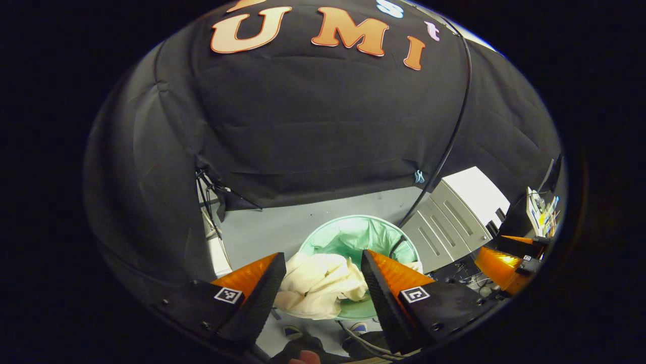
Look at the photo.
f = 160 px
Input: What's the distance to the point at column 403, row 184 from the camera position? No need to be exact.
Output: 126 cm
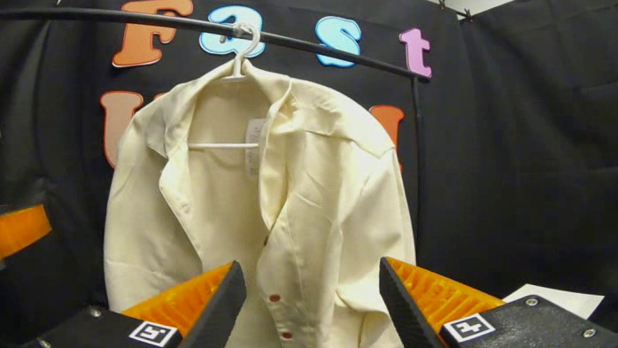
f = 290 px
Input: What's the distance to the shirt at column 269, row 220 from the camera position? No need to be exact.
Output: 37 cm
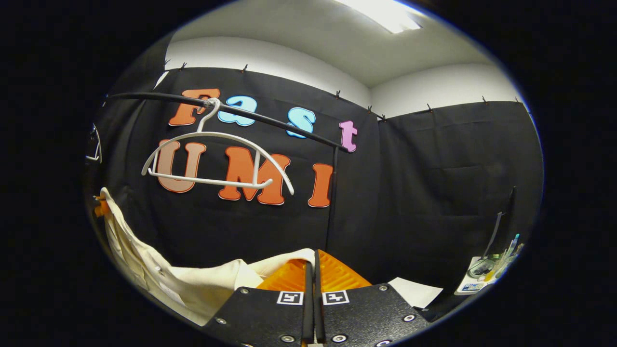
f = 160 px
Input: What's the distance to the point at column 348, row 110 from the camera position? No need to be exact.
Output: 128 cm
